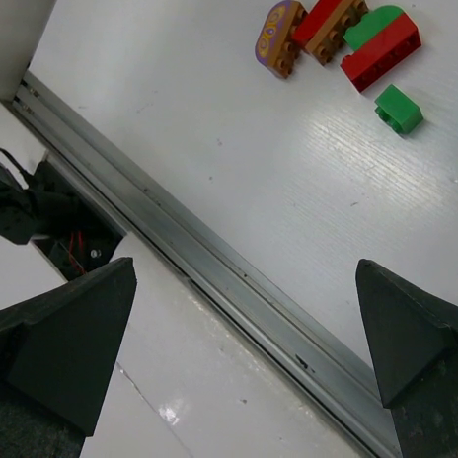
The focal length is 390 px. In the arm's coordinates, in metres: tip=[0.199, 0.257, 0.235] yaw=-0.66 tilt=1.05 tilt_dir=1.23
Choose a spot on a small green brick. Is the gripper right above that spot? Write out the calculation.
Small green brick: at (396, 110)
Where the gripper would land: (376, 261)
Offset right in the image ≈ 0.027 m
Offset up in the image ≈ 0.120 m
Image right, in the arm's axes = (cos(yaw), sin(yaw)) = (cos(-0.66), sin(-0.66)) = (0.790, -0.613)
Image up, in the arm's axes = (-sin(yaw), cos(yaw)) = (0.613, 0.790)
Move = offset right × image right + offset up × image up = 0.027 × (0.790, -0.613) + 0.120 × (0.613, 0.790) = (0.095, 0.078) m
Target = tip + move = (0.199, 0.257) + (0.095, 0.078) = (0.294, 0.335) m
Distance to move = √(0.095² + 0.078²) = 0.123 m
Lined up (within 0.02 m)? 0.123 ≥ 0.02, so no
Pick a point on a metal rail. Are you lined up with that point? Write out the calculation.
Metal rail: at (317, 361)
Where the gripper would land: (376, 261)
Offset right in the image ≈ -0.060 m
Offset up in the image ≈ -0.096 m
Image right, in the arm's axes = (cos(yaw), sin(yaw)) = (cos(-0.66), sin(-0.66)) = (0.790, -0.613)
Image up, in the arm's axes = (-sin(yaw), cos(yaw)) = (0.613, 0.790)
Move = offset right × image right + offset up × image up = -0.060 × (0.790, -0.613) + (-0.096) × (0.613, 0.790) = (-0.106, -0.039) m
Target = tip + move = (0.199, 0.257) + (-0.106, -0.039) = (0.093, 0.218) m
Distance to move = √((-0.106)² + (-0.039)²) = 0.113 m
Lined up (within 0.02 m)? 0.113 ≥ 0.02, so no
